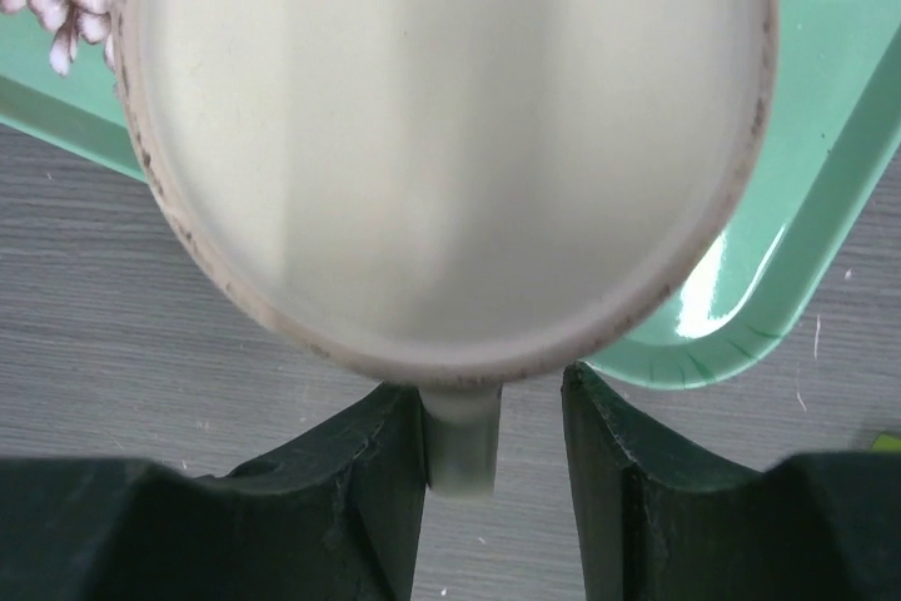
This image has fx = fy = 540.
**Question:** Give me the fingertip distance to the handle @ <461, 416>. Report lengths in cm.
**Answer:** The fingertips are 3.3 cm from the handle @ <461, 416>.

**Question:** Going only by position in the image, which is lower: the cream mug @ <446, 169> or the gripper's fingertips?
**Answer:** The gripper's fingertips are lower in the image.

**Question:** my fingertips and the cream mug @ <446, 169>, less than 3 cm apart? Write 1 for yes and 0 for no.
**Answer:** 0

